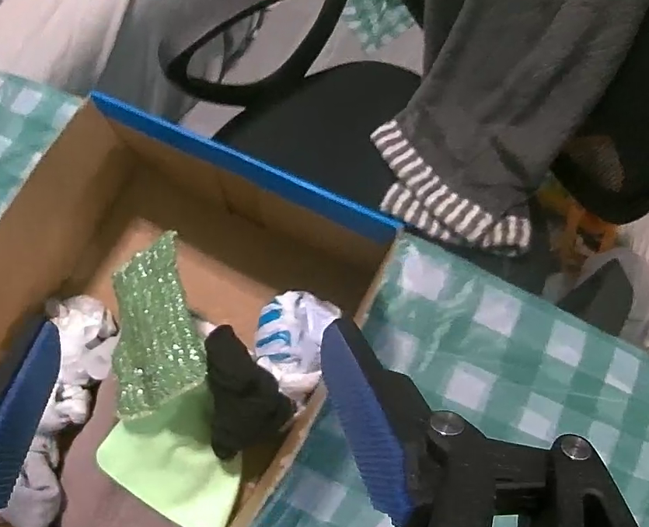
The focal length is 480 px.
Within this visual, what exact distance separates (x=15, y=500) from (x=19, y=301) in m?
0.151

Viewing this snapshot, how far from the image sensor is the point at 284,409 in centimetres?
27.6

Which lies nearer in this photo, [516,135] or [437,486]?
[437,486]

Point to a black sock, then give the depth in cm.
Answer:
(245, 395), 25.7 cm

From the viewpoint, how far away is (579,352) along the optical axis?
351 mm

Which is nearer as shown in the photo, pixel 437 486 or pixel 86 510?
pixel 437 486

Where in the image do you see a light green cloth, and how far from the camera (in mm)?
(171, 469), 284 mm

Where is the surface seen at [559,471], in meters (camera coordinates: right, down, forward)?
(0.052, 0.043, 0.085)

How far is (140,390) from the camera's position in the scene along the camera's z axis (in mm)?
263

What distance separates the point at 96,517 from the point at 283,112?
552 millimetres

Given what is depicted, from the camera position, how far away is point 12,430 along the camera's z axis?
0.254 feet

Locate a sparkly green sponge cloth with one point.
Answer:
(151,333)

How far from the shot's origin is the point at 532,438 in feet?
1.092

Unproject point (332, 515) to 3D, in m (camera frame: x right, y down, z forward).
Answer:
(0.017, 0.180, 0.314)

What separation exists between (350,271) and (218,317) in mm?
102

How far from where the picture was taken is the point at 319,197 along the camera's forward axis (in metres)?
0.264

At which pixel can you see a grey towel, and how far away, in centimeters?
(544, 14), 43.9 centimeters

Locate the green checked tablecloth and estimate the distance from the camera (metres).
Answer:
(521, 379), 0.345 metres

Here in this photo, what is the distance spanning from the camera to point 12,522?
0.246 metres

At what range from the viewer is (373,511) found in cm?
31.6

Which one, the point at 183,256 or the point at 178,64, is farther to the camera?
the point at 178,64

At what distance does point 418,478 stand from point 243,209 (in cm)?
28.2
